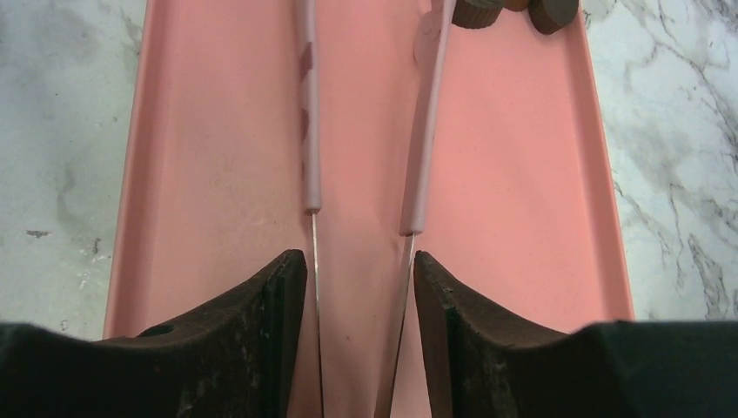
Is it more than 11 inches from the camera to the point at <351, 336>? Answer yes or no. no
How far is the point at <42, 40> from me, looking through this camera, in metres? about 0.150 metres
